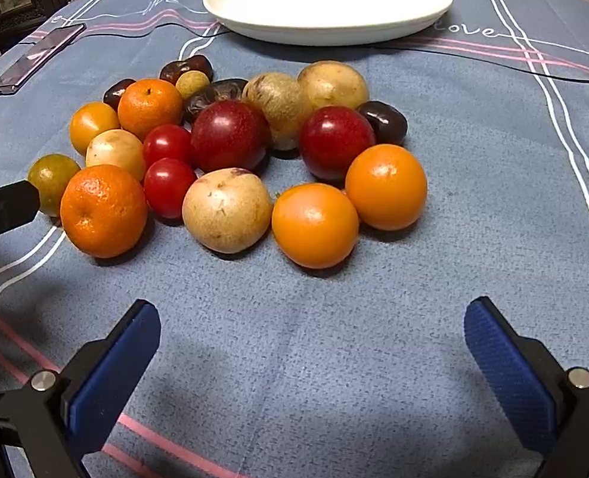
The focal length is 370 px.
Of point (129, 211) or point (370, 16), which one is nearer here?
point (129, 211)

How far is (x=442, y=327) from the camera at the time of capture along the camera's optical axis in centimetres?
13.7

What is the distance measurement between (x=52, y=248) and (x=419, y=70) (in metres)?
0.274

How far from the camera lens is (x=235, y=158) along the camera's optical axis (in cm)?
17.6

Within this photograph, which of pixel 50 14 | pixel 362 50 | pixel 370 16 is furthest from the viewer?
pixel 50 14

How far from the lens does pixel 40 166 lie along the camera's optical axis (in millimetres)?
173

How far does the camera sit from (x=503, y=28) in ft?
0.907

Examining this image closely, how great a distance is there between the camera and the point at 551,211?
0.160 meters

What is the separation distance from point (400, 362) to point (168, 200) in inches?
5.05

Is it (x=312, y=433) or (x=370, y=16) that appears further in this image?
(x=370, y=16)

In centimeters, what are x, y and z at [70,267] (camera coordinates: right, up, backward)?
(-11.9, -1.8, -16.9)

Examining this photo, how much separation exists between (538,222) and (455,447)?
0.118m

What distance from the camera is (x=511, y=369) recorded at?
0.246ft

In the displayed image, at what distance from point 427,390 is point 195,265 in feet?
0.369

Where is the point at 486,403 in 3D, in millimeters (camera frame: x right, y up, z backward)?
(70, -64, -115)

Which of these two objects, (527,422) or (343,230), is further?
(343,230)

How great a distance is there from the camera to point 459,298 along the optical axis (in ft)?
0.469

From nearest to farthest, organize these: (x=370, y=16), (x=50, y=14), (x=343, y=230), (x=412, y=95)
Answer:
(x=343, y=230) → (x=412, y=95) → (x=370, y=16) → (x=50, y=14)

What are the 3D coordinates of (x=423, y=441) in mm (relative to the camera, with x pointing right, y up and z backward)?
(44, -74, -111)

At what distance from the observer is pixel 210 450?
11.6 centimetres

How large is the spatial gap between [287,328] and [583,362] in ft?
0.423

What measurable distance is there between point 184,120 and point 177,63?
0.222ft

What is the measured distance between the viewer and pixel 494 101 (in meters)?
0.215
